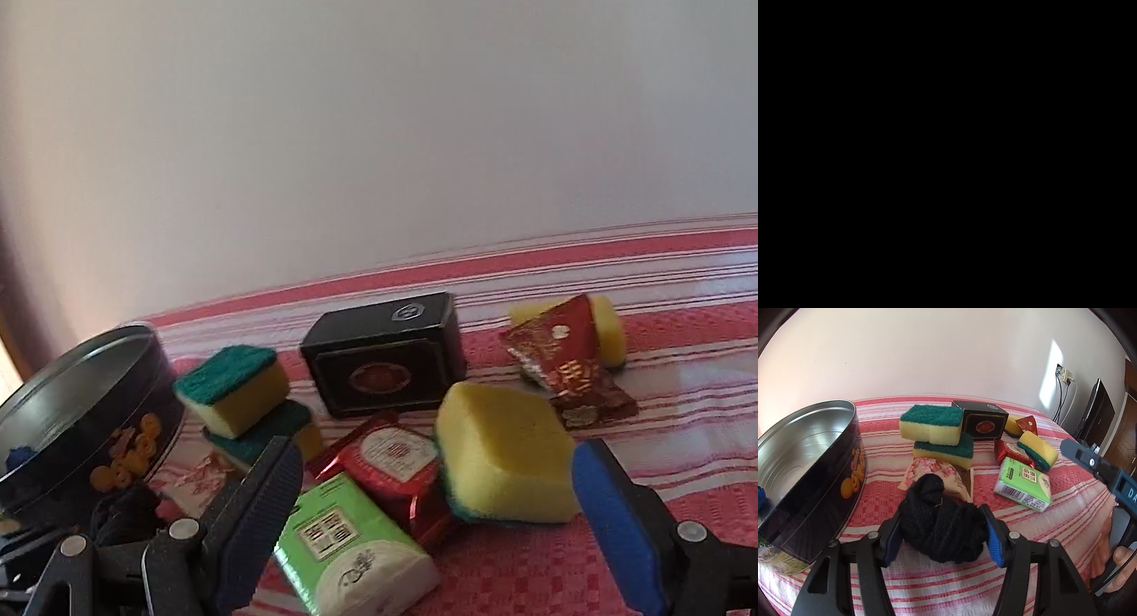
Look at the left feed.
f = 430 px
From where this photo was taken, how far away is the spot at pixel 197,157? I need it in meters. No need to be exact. The depth is 0.50 m.
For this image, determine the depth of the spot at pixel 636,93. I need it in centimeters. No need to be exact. Roughly 31 cm.
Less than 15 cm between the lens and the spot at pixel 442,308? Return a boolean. false
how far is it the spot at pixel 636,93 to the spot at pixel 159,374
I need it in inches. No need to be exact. Roughly 19 in in a straight line.
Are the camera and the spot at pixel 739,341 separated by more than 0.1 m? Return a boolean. true
